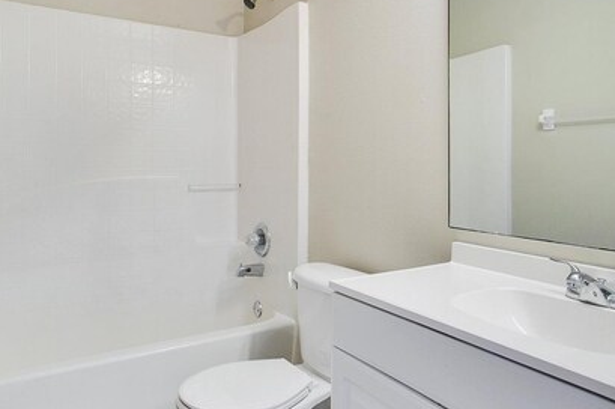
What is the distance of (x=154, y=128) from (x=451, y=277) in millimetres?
1751

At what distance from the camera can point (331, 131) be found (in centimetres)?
182

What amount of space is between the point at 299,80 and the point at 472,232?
3.47ft

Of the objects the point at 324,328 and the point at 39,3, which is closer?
the point at 324,328

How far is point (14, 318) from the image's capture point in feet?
6.83

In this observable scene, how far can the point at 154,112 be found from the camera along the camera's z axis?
2.34 meters

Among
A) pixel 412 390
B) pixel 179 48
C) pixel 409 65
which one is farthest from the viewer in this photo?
pixel 179 48

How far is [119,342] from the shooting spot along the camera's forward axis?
7.52ft

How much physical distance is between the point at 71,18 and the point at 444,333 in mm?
2165

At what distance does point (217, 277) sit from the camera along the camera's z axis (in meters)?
2.51

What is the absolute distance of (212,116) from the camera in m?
2.49

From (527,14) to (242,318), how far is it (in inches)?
77.9

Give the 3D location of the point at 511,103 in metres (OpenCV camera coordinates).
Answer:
(0.55, -0.27, 1.17)

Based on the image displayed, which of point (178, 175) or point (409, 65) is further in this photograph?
point (178, 175)

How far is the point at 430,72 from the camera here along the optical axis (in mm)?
1365

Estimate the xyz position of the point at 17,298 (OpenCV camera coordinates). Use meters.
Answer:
(-1.26, 0.41, 2.09)

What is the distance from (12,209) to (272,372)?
1.39 meters

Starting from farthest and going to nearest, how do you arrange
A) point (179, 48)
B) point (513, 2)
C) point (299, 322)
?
1. point (179, 48)
2. point (299, 322)
3. point (513, 2)

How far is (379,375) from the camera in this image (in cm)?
96

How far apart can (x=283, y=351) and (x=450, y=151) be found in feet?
3.88

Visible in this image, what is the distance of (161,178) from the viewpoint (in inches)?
93.4

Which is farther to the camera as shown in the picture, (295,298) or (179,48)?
(179,48)

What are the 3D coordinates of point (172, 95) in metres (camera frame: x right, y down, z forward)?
(-0.70, -0.57, 2.37)
